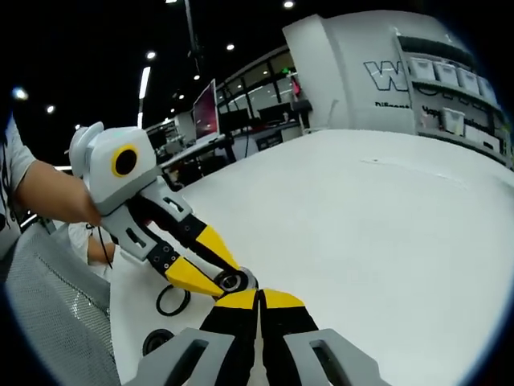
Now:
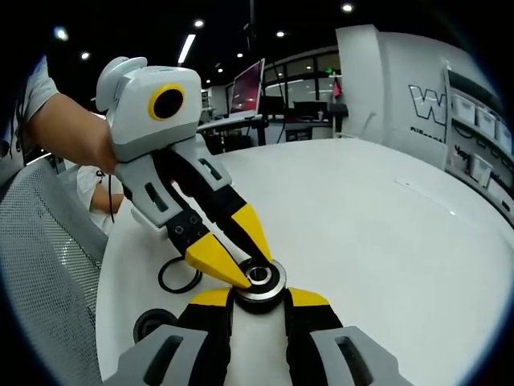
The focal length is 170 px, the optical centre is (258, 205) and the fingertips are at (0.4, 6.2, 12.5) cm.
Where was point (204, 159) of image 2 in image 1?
[167, 197]
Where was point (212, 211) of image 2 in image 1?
[182, 239]
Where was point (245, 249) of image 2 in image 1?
[216, 264]
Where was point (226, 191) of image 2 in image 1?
[189, 220]
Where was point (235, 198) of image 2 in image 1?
[197, 223]
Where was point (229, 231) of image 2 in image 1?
[200, 252]
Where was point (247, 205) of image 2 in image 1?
[208, 227]
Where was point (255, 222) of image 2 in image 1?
[217, 239]
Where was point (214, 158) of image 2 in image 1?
[175, 194]
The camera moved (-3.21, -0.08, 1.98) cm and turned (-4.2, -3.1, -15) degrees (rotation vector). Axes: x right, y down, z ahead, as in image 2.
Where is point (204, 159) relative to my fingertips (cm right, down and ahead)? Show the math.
Same point in image 1: (167, 197)
Lens distortion: too large to triangulate
Depth by eye ≈ 13.2 cm
Right of the camera ≈ -4.5 cm
Down from the camera ≈ -3.8 cm
From the fingertips = (right, down, depth) − fingertips = (-4.5, -3.8, 13.2) − (0.4, 6.2, 12.5) = (-4.9, -10.0, 0.7) cm
Would closing now pinch that exact spot? no
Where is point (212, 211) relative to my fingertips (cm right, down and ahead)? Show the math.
Same point in image 1: (182, 239)
Lens distortion: too large to triangulate
Depth by eye ≈ 13.2 cm
Right of the camera = (x − centre x) × depth / focal length = (212 − 258) × 13.2 / 170 = -3.6 cm
Down from the camera = (y − centre y) × depth / focal length = (211 − 205) × 13.2 / 170 = 0.5 cm
From the fingertips = (right, down, depth) − fingertips = (-3.6, 0.5, 13.2) − (0.4, 6.2, 12.5) = (-4.0, -5.7, 0.7) cm
Would closing now pinch that exact spot? no
